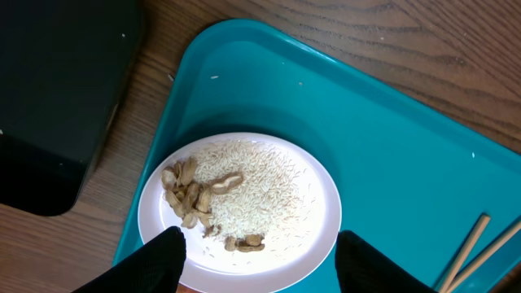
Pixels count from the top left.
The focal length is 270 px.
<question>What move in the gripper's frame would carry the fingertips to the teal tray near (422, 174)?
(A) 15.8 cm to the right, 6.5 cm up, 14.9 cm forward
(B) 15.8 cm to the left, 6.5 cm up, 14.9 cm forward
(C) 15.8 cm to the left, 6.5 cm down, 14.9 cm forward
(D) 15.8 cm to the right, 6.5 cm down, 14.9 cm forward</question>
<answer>D</answer>
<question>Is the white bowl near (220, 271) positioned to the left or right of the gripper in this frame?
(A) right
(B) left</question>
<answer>B</answer>
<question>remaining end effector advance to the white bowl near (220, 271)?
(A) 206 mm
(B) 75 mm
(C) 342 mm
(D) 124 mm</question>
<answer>D</answer>
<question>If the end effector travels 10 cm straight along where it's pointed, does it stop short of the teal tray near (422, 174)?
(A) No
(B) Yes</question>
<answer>B</answer>
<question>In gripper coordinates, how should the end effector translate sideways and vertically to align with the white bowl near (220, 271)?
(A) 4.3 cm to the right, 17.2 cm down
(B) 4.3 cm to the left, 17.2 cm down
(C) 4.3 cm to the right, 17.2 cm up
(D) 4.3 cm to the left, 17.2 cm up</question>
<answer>B</answer>
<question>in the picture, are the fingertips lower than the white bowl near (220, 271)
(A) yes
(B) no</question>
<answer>B</answer>
